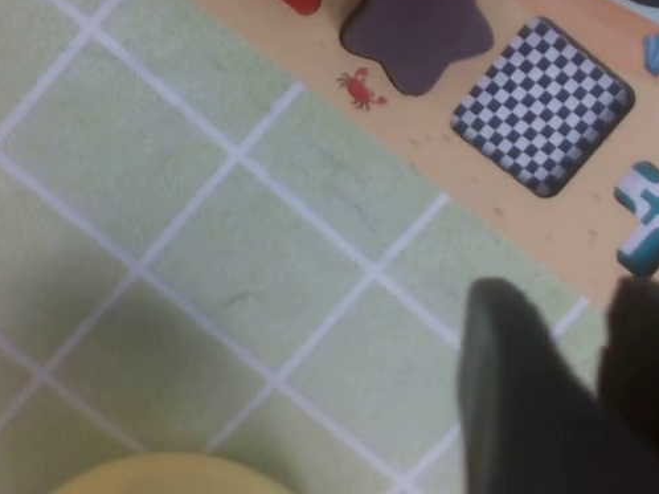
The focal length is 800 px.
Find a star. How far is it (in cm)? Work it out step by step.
Pixel: (418, 15)
Edges: (344, 20), (487, 22)
Size in the image = √((487 − 344)² + (22 − 20)²) = 143 px
Real size ≈ 3.7 cm
Depth = focal length × real size / size in the image = 800 × 3.7 / 143 = 20.7 cm
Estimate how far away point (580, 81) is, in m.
0.21
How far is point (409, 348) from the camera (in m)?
0.23
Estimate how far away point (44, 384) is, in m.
0.23
